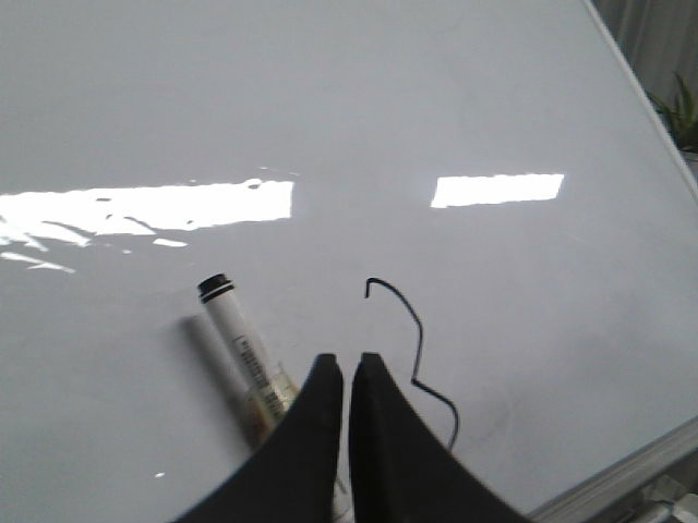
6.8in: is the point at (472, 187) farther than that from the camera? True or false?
True.
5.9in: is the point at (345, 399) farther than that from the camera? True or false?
True.
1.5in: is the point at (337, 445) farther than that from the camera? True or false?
True.
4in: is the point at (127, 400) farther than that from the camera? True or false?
True.
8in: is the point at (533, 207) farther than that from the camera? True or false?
True.
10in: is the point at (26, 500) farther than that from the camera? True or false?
False.
